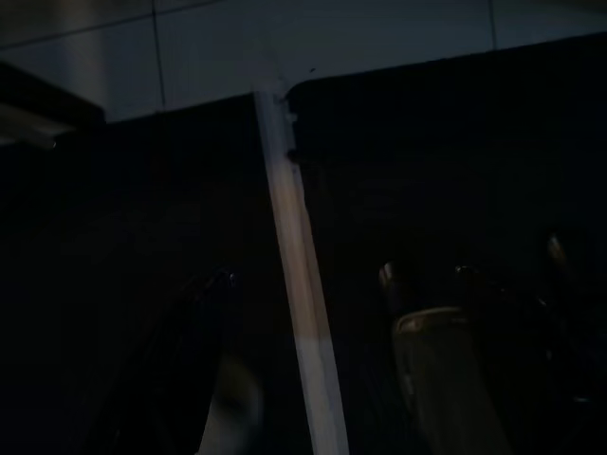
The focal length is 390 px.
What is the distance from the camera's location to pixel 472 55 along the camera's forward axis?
0.642 m

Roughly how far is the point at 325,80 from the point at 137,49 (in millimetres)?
368

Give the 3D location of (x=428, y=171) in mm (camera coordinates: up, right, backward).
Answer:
(91, 203, -649)

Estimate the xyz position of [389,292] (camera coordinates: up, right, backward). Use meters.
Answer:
(-0.114, 0.138, -0.655)

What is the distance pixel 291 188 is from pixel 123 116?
0.357 m

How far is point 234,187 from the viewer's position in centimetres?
69.8

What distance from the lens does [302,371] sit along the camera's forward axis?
683 millimetres

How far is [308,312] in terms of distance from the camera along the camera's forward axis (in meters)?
0.680

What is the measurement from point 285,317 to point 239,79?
43.6cm

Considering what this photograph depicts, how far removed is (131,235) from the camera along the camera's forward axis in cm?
72.7

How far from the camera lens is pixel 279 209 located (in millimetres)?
685

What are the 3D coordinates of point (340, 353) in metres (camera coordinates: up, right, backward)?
(-0.223, 0.056, -0.674)

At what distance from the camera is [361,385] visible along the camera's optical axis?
66.8 cm

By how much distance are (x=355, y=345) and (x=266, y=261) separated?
21.4 centimetres

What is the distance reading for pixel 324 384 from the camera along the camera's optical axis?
0.679 m

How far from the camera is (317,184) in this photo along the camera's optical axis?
0.676 meters

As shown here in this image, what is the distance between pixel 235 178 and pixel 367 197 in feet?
0.781

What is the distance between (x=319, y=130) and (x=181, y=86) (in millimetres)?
274
